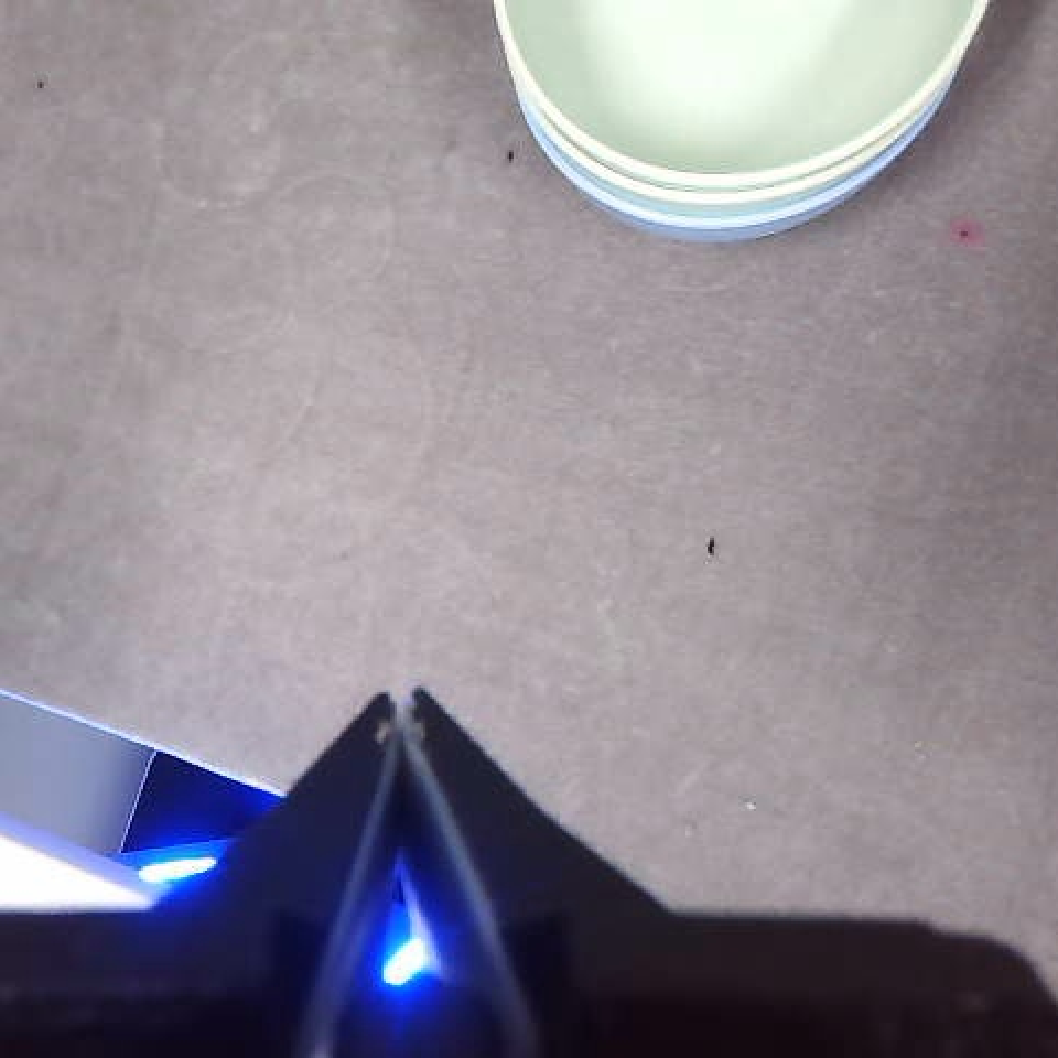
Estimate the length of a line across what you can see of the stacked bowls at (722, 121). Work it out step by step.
Actual size: about 11.6 cm
Opposite edges: (525, 121), (929, 121)
Size in the image = 929 - 525 = 404 px
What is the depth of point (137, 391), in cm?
40.8
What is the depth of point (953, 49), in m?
0.267
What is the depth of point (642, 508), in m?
0.351
